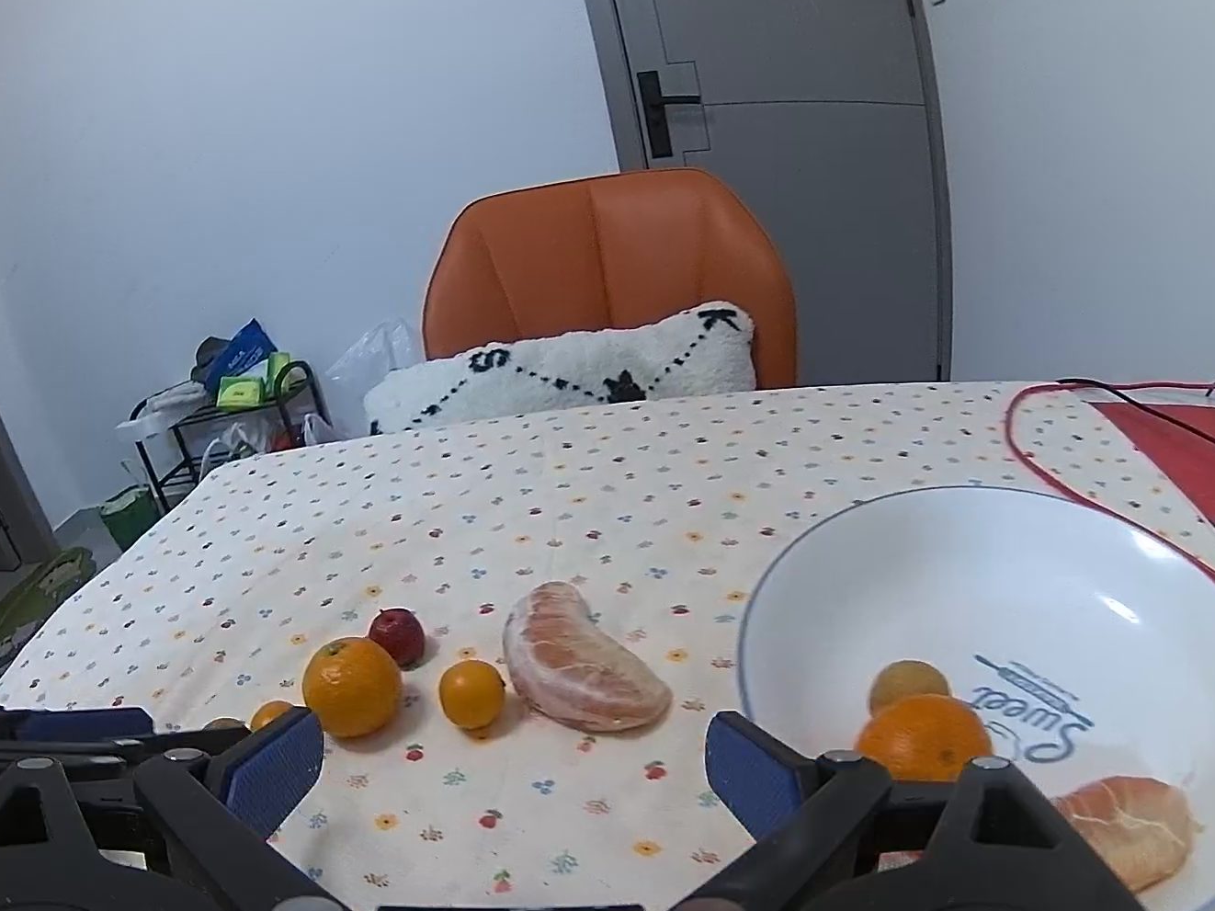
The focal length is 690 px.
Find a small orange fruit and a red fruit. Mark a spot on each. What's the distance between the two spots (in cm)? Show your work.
Small orange fruit: pixel (351, 678), depth ≈ 25.0 cm
Red fruit: pixel (397, 629), depth ≈ 28.9 cm
Gap in the image plane ≈ 1.8 cm
Depth gap = 28.9 - 25.0 = 3.9 cm
Distance = √(gap in the image plane² + depth gap²) = √(1.8² + 3.9²) = 4.3 cm
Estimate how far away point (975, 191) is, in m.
1.215
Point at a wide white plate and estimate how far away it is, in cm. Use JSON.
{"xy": [1081, 637], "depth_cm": 20.0}
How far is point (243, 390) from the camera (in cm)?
188.0
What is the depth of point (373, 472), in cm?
49.1
